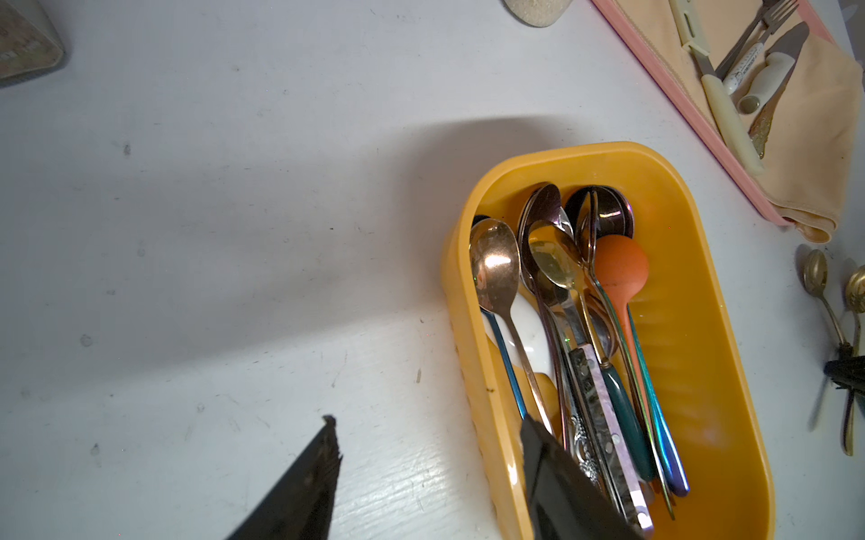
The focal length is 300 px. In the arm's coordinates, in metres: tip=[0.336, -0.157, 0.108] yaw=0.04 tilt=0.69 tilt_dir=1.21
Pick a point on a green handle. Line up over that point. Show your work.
Green handle: at (635, 441)
Where the gripper would land: (382, 378)
Gap right in the image ≈ 0.165 m
Gap up in the image ≈ -0.043 m
Image right, in the arm's axes = (cos(yaw), sin(yaw)) = (cos(0.04), sin(0.04)) = (0.999, 0.040)
Image up, in the arm's axes = (-sin(yaw), cos(yaw)) = (-0.040, 0.999)
Move = gap right · image right + gap up · image up = 0.165 · (0.999, 0.040) + (-0.043) · (-0.040, 0.999) = (0.167, -0.036) m
Target = tip + move = (0.336, -0.157) + (0.167, -0.036) = (0.503, -0.193) m
Distance to move = √(0.167² + (-0.036)²) = 0.171 m
Lined up before moving (within 0.02 m)? 0.171 ≥ 0.02, so no
